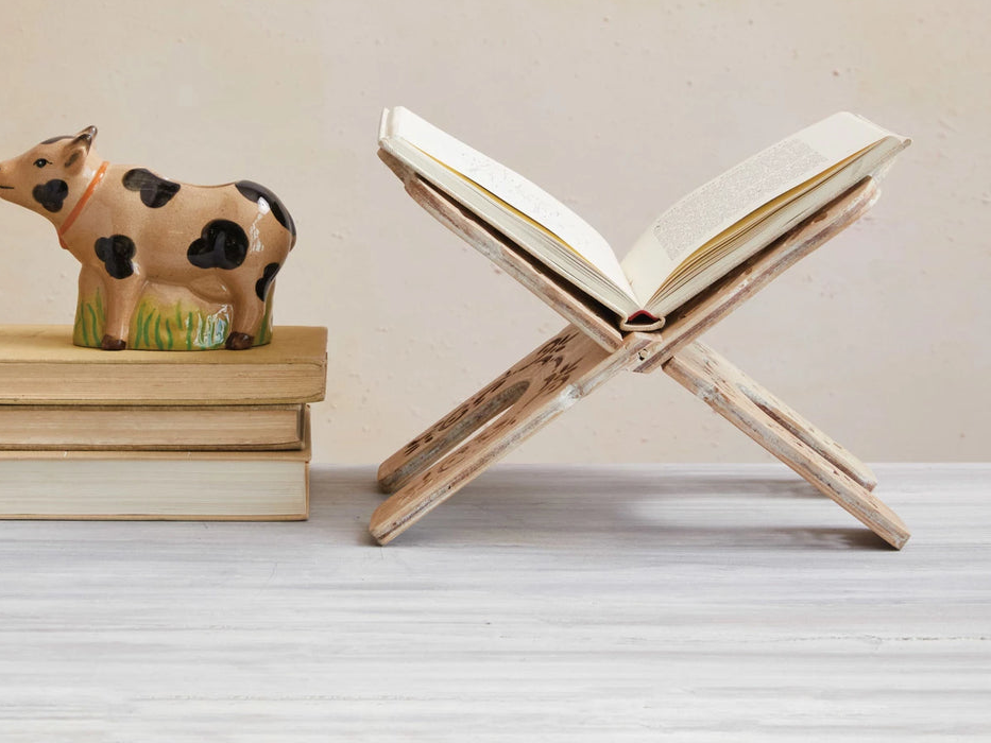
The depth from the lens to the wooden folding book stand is 106.3 centimeters.
